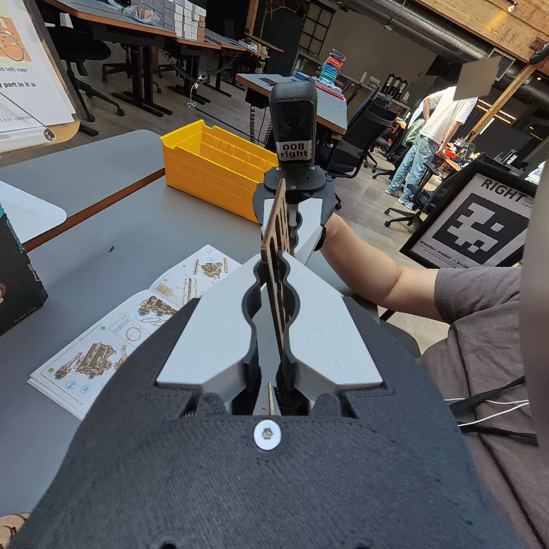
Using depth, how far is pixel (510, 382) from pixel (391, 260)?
~24.2 cm
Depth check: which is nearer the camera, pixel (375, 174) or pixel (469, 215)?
pixel (469, 215)
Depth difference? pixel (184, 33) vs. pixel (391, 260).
~193.8 cm
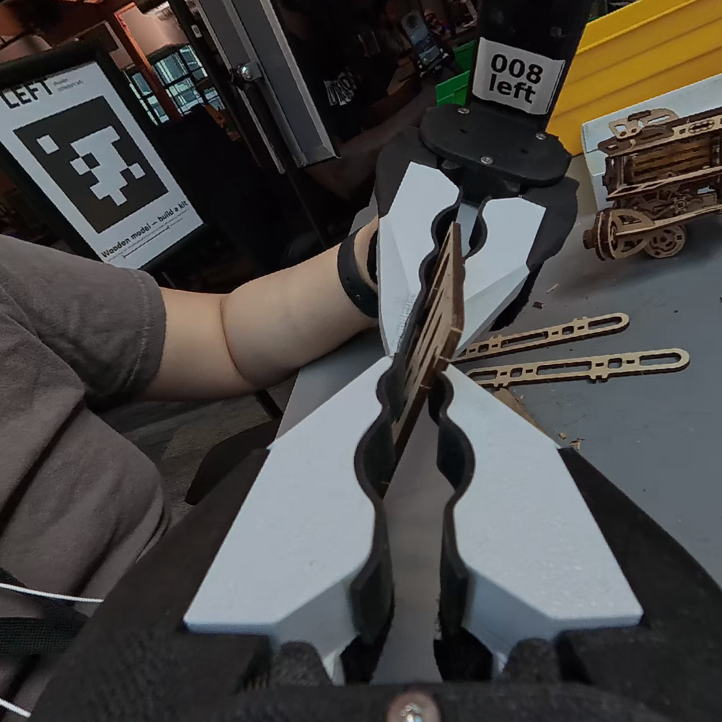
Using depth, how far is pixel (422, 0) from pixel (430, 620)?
~605.9 cm
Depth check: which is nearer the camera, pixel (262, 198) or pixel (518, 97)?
pixel (518, 97)
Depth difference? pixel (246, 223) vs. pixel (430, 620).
~112.3 cm
